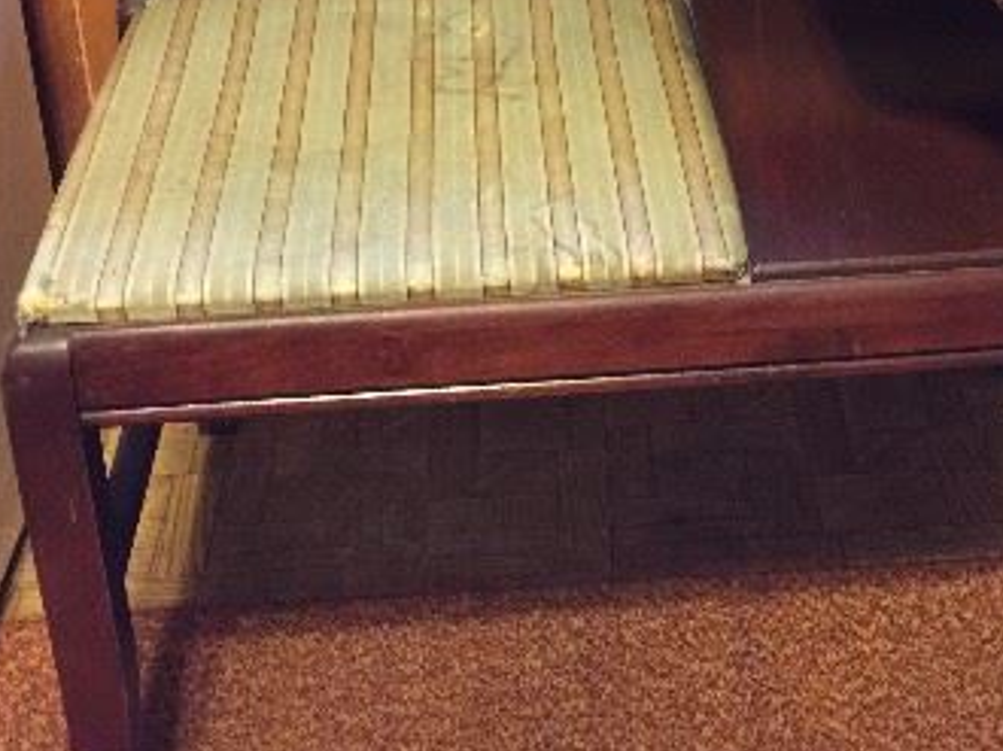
Question: Measure the straight-line distance from point (378, 287) to the striped seat cushion located at (393, 150). A rough figure will do.
Answer: 0.1 m

Question: Find the depth of the striped seat cushion located at (393, 150).
(A) 0.8 m
(B) 1.7 m
Answer: B

Question: distance from camera to point (499, 542)?
(A) 2.0 m
(B) 0.5 m
(C) 0.8 m
(D) 1.3 m
Answer: A

Question: Let me know the depth of point (378, 287).
(A) 1.1 m
(B) 1.6 m
Answer: B

Question: Tell me the distance from the camera to point (995, 144).
(A) 5.9 m
(B) 1.8 m
(C) 3.2 m
Answer: B

Question: Guess how far point (454, 284) is from the lens.
(A) 0.8 m
(B) 1.6 m
Answer: B

